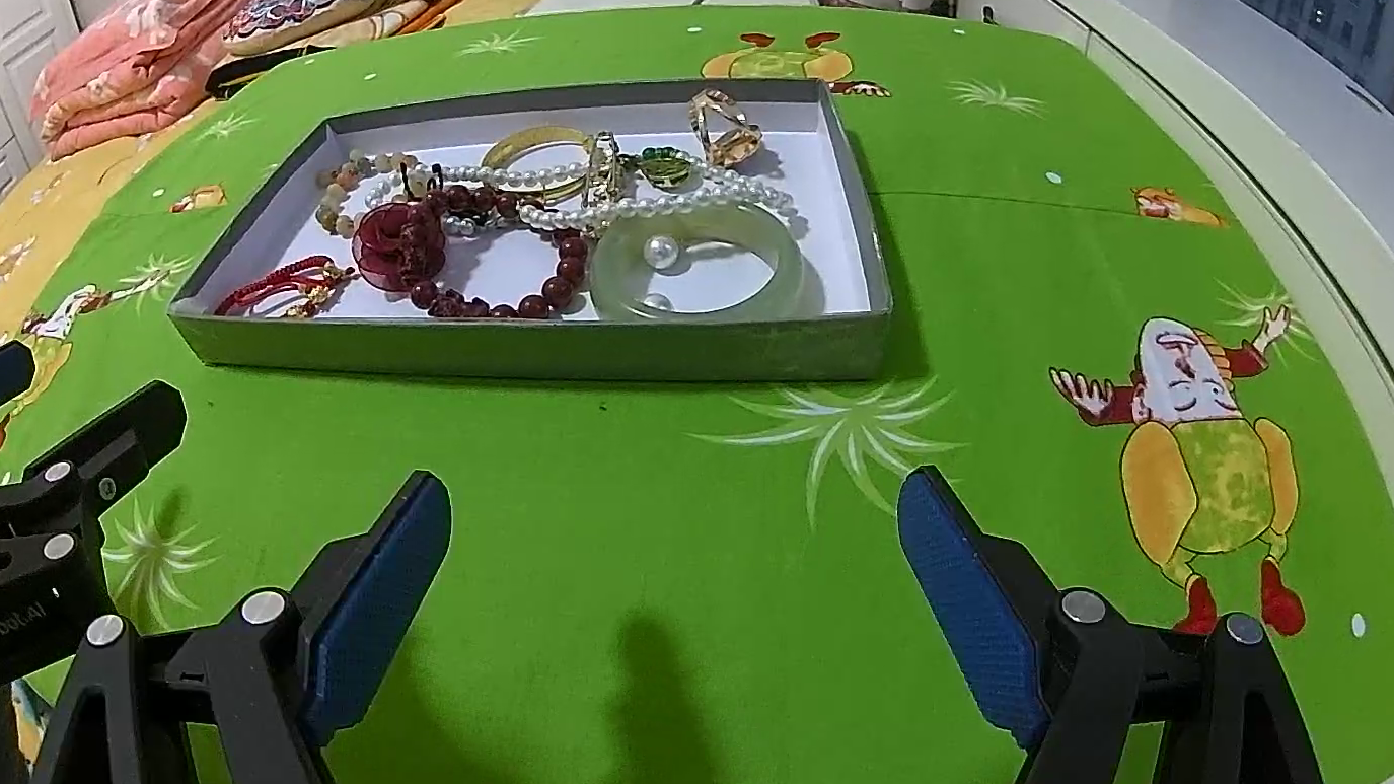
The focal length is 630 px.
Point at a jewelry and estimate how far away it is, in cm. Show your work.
Position in the image: (618, 278)
Opposite edges: (590, 270), (801, 260)
Size in the image = √((801 - 590)² + (270 - 260)²) = 211 px
Physical size ≈ 7.8 cm
Depth = focal length · physical size / size in the image = 630 · 7.8 / 211 = 23.3 cm
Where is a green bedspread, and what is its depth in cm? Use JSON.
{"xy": [674, 671], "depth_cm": 14.1}
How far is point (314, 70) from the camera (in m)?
0.501
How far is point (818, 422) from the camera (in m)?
0.193
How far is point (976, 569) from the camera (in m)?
0.077
